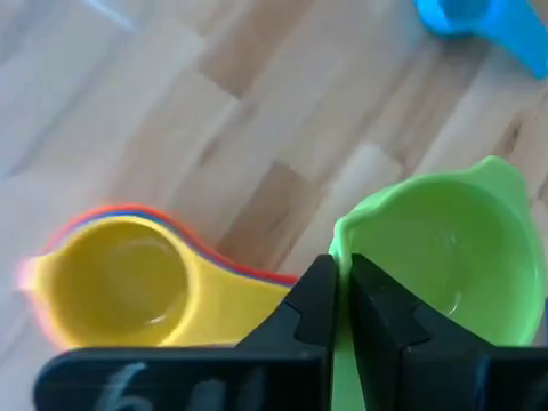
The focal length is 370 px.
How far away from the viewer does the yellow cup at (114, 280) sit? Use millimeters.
It's about 214 mm away.
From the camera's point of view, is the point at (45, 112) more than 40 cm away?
No.
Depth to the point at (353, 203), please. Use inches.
It's about 10.2 in away.
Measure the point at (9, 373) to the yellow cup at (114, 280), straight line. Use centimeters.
I'd say 10.2 cm.
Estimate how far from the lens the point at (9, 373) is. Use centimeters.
Its depth is about 24.4 cm.
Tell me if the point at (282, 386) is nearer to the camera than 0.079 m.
Yes.
